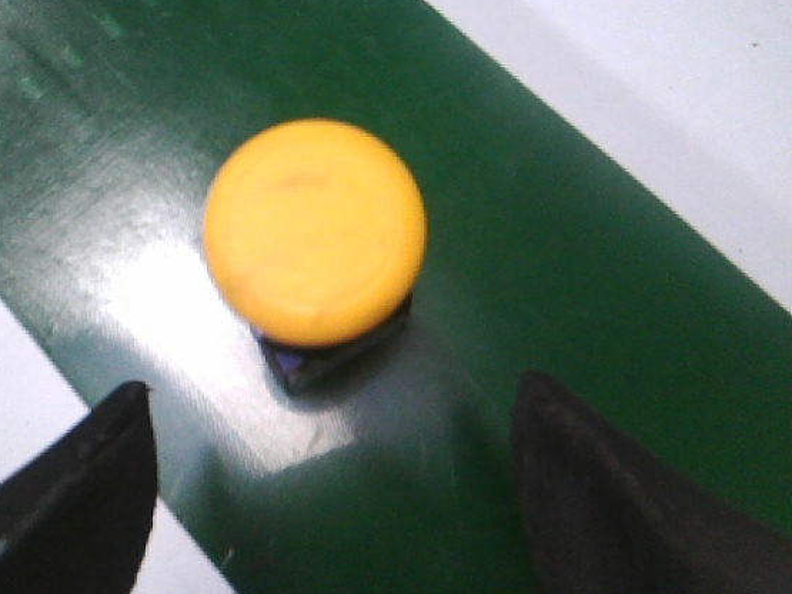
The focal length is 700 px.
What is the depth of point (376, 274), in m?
0.12
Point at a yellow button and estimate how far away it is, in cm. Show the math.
Position in the image: (314, 229)
Opposite edges: (223, 296), (416, 181)
Size in the image = √((416 − 223)² + (296 − 181)²) = 225 px
Physical size ≈ 4.0 cm
Distance from the camera = focal length × physical size / size in the image = 700 × 4.0 / 225 = 12.4 cm
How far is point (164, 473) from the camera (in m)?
0.18
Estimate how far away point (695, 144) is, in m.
0.28
